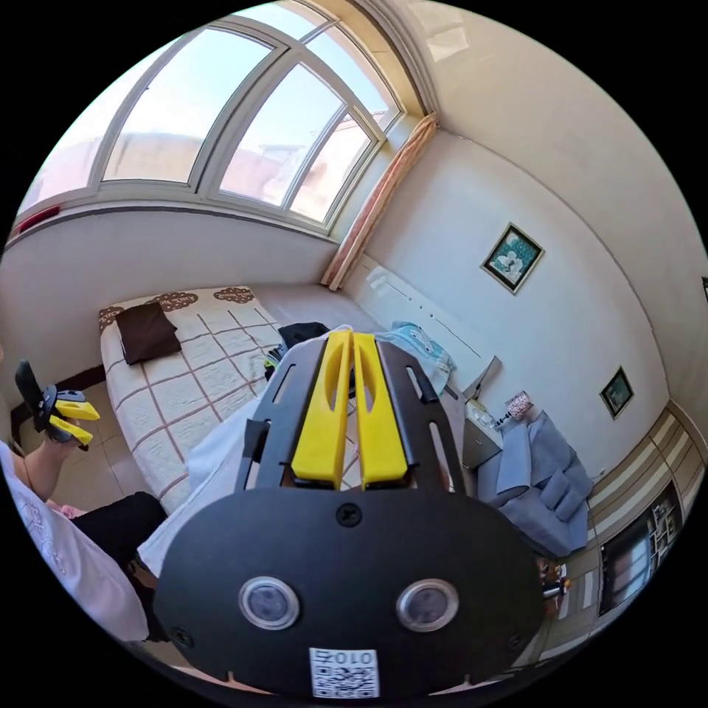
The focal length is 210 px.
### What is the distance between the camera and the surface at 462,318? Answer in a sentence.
The surface at 462,318 has a depth from the camera of 2.023 m.

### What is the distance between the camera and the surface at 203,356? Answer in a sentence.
The surface at 203,356 has a depth from the camera of 0.829 m.

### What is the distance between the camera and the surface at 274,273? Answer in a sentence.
The surface at 274,273 has a depth from the camera of 1.625 m.

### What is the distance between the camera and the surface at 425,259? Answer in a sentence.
The surface at 425,259 has a depth from the camera of 2.012 m.

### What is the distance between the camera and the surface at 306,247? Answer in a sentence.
The surface at 306,247 has a depth from the camera of 1.705 m.

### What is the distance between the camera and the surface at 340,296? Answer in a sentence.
The surface at 340,296 has a depth from the camera of 2.248 m.

